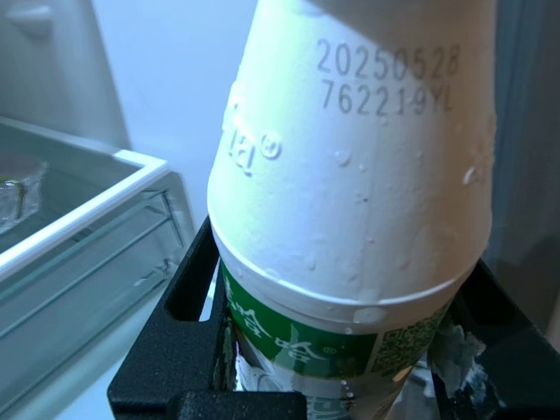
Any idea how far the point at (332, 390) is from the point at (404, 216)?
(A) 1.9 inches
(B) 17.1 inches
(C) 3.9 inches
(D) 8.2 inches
(A)
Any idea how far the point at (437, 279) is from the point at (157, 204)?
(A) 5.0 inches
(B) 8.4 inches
(B)
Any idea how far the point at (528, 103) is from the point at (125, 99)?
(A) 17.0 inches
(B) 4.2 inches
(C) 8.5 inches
(C)
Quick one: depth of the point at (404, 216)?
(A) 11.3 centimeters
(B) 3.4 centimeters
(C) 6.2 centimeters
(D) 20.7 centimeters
(C)
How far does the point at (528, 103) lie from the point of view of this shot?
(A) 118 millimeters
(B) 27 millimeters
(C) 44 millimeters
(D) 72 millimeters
(A)
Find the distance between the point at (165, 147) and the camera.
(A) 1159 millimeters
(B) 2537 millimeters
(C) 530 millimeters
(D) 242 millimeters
(D)
